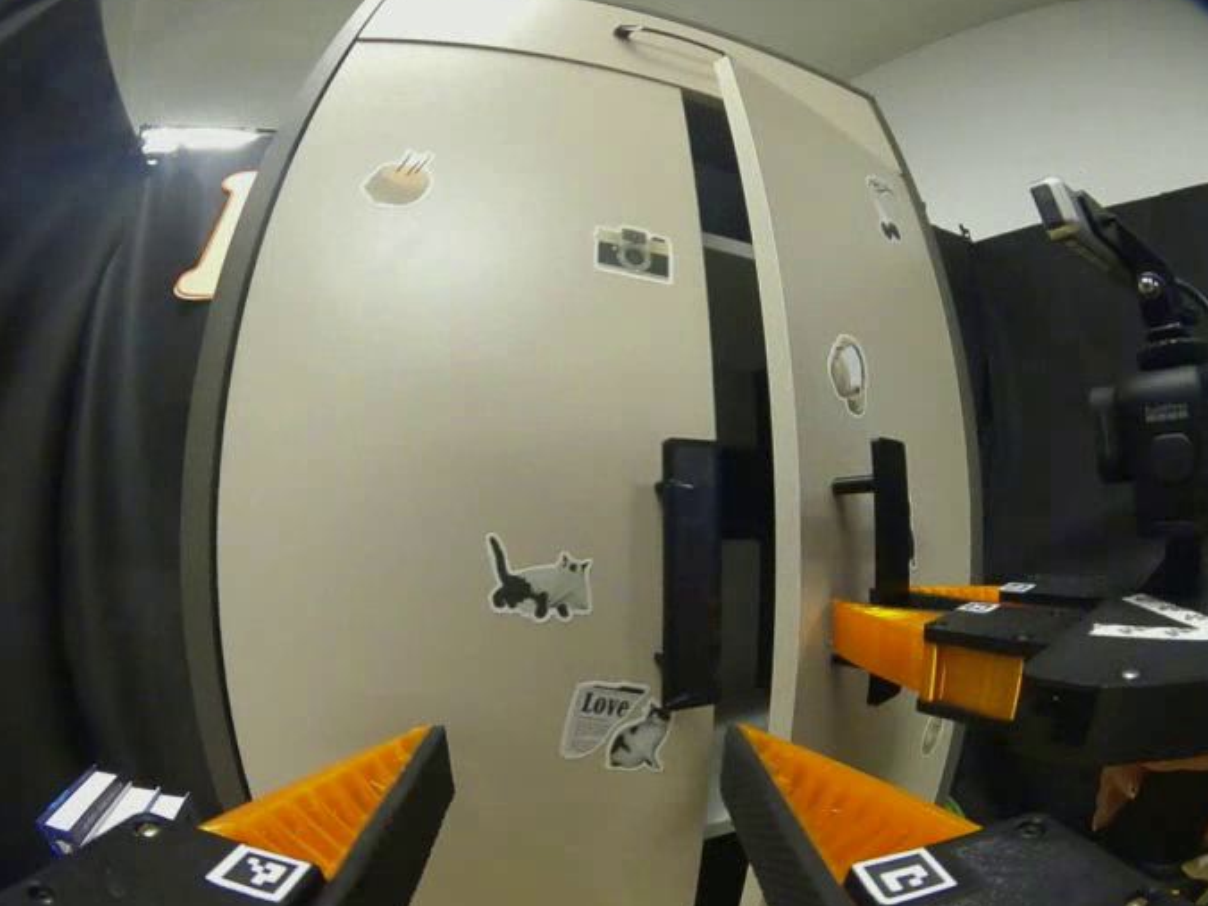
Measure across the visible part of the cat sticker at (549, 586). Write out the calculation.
Real size ≈ 4.8 cm
Endpoints: (495, 574), (590, 595)
Size in the image = sqrt((590 - 495)^2 + (595 - 574)^2) = 97 px
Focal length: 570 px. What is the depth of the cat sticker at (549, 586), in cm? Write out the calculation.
Depth = focal length * real size / size in the image = 570 * 4.8 / 97 = 28.2 cm
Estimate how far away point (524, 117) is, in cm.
29.4
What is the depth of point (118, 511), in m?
0.601
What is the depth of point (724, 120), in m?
0.381
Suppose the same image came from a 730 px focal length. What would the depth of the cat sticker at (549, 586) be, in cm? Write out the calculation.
Depth = focal length * real size / size in the image = 730 * 4.8 / 97 = 36.1 cm
